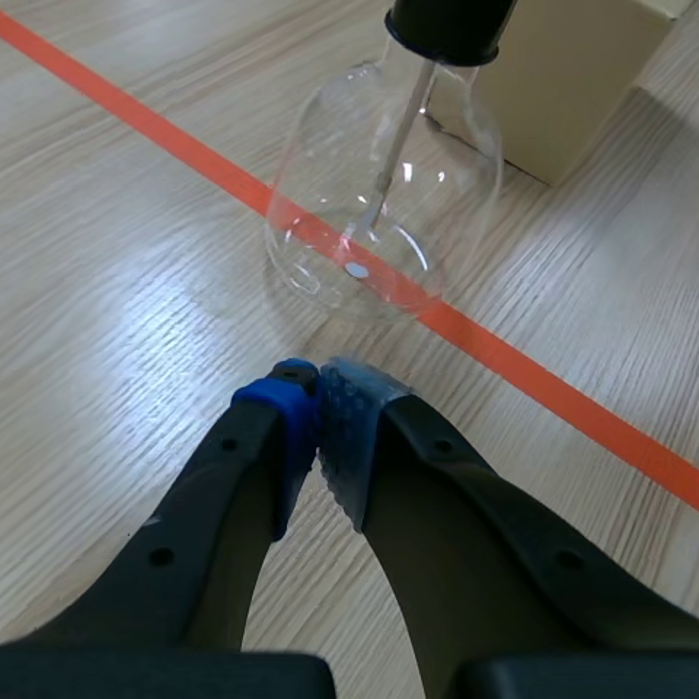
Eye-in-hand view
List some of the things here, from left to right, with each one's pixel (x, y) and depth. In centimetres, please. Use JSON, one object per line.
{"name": "clear glass bottle", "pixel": [386, 184], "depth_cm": 21.1}
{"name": "cardboard box", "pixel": [561, 69], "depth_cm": 30.4}

